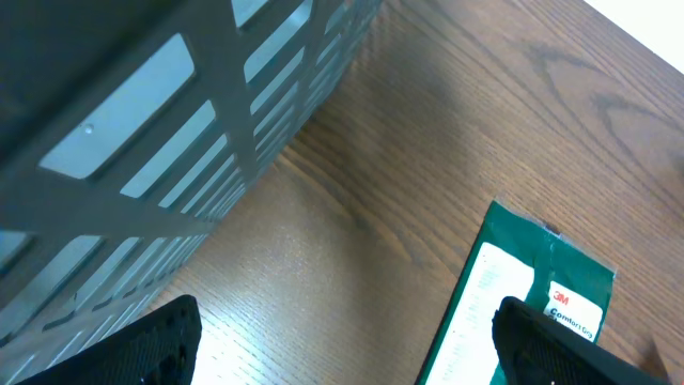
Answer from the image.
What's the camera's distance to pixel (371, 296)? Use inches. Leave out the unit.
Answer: 11.1
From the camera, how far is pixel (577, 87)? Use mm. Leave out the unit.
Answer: 356
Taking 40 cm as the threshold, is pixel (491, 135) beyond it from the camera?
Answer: no
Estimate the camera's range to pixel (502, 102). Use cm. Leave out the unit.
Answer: 33.7
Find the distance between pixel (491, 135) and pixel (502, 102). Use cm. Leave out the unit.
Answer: 3.8
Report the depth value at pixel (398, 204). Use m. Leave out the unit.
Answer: 0.300
